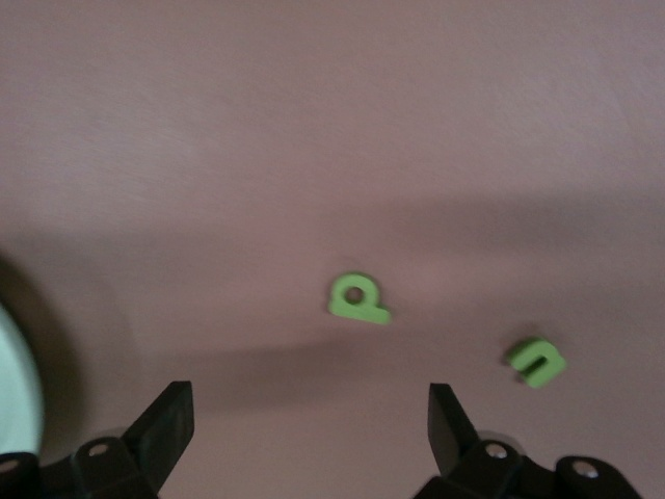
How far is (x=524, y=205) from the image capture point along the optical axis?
21.2 centimetres

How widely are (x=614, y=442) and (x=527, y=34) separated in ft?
0.77

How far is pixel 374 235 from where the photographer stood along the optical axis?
0.707 feet

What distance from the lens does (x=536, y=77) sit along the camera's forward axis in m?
0.20

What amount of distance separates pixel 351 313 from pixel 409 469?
0.11 m

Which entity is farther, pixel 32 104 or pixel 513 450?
pixel 32 104

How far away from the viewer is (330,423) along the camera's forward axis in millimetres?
236

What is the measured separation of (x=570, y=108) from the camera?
0.667 ft

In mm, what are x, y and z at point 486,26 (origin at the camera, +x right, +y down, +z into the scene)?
(74, -112, 196)

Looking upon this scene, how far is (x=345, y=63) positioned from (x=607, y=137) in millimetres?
140

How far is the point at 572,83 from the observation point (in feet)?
0.66

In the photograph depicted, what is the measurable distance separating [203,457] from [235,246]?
0.431 ft

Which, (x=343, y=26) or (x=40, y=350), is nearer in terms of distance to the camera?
(x=343, y=26)

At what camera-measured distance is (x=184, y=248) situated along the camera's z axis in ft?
0.71

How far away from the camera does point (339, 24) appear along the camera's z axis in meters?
0.20

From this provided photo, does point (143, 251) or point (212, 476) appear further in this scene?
point (212, 476)

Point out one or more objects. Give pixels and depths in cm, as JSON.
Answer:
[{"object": "green plate", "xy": [16, 386], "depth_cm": 20.0}]

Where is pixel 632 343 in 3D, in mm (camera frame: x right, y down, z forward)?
(169, 51, 227)
